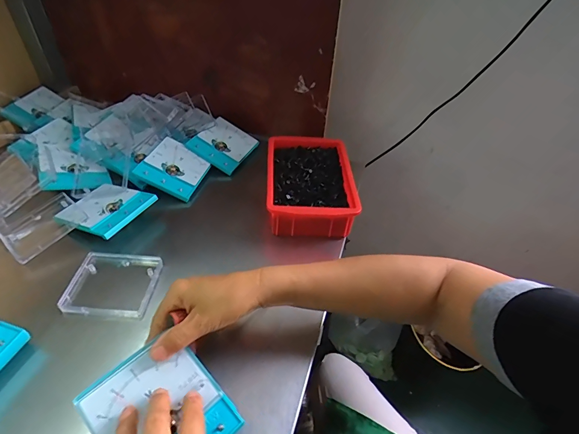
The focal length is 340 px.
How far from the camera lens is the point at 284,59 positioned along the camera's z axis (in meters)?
0.58

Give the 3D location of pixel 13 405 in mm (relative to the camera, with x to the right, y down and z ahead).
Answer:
(-267, 182, 329)

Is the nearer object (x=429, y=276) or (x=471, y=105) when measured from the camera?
(x=429, y=276)

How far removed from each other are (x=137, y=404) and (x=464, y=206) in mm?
849

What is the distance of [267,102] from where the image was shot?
2.151ft

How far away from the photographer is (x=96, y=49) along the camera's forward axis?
680 millimetres

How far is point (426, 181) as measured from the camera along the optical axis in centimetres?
85.5

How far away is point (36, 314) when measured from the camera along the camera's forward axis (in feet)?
1.30

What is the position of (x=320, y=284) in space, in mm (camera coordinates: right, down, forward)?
(31, 68, 342)

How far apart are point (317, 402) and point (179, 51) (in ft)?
2.35

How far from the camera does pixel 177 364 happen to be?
328 mm

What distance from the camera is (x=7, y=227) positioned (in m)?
0.49

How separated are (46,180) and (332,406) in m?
0.60

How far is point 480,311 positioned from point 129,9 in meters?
0.72

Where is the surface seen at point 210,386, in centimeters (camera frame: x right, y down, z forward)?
(-7.4, 15.9, 32.0)

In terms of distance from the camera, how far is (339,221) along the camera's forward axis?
502 millimetres

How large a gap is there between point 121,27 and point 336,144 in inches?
18.19

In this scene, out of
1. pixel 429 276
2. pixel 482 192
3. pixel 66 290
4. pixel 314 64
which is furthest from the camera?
pixel 482 192

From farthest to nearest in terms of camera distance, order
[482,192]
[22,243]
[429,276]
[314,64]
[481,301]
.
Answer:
1. [482,192]
2. [314,64]
3. [22,243]
4. [429,276]
5. [481,301]

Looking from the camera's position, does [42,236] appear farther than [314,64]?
No

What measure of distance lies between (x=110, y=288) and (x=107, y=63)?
0.51m

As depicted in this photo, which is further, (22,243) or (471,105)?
(471,105)

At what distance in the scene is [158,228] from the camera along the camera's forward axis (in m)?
0.52
